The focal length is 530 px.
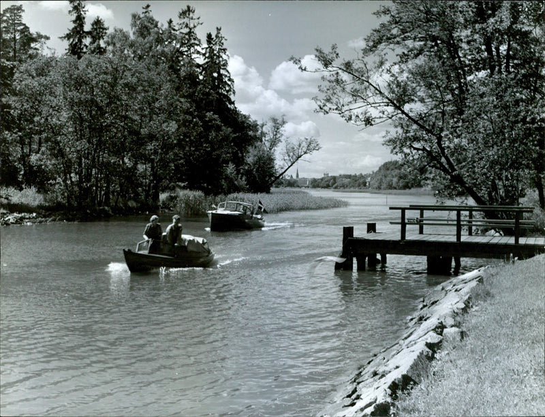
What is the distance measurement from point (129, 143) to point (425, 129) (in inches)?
1233

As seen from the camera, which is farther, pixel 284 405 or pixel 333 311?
pixel 333 311

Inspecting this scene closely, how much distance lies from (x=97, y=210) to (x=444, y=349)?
1620 inches

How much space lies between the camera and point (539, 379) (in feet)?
16.3

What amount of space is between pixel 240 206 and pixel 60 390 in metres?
35.8

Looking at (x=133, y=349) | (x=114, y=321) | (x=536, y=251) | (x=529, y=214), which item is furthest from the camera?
(x=529, y=214)

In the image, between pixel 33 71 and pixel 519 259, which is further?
pixel 33 71

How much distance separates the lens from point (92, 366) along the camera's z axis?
923 centimetres

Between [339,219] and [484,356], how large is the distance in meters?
39.9

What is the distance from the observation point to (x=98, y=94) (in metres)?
43.5

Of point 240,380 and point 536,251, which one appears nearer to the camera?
point 240,380

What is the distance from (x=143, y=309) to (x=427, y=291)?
839 cm

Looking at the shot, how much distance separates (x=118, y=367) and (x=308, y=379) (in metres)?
3.30

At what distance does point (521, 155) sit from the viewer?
65.5 ft

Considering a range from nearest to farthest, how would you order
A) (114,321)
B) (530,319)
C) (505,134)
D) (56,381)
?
(530,319)
(56,381)
(114,321)
(505,134)

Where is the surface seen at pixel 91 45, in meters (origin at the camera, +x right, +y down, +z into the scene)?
(-18.26, -16.47, 53.41)

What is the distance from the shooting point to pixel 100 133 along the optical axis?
146 feet

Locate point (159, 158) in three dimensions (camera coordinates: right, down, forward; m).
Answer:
(-10.64, -4.73, 49.94)

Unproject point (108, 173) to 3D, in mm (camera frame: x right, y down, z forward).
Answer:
(-14391, -3082, 46469)

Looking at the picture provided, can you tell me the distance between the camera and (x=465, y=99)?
72.7 ft

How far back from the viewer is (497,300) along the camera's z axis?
8328mm

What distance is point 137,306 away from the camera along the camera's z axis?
1405 centimetres

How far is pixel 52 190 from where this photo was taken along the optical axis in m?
43.6
